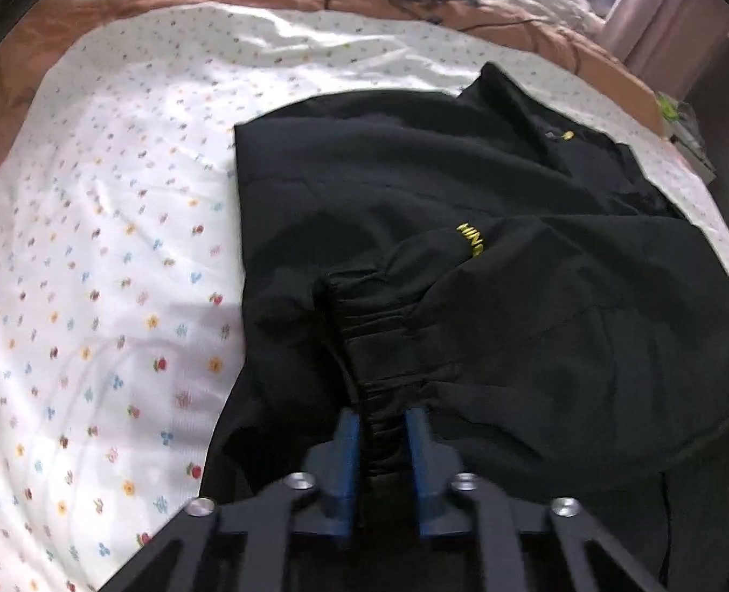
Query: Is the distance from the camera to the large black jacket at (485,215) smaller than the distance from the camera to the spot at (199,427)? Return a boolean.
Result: False
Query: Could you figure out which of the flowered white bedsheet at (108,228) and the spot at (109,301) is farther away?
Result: flowered white bedsheet at (108,228)
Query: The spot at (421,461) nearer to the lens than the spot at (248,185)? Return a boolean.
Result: True
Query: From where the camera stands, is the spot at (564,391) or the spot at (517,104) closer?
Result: spot at (564,391)
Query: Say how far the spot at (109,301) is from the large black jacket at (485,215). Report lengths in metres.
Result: 0.238
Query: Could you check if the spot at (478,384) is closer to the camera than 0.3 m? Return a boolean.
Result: True
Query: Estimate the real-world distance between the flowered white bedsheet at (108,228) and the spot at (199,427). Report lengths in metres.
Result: 0.162
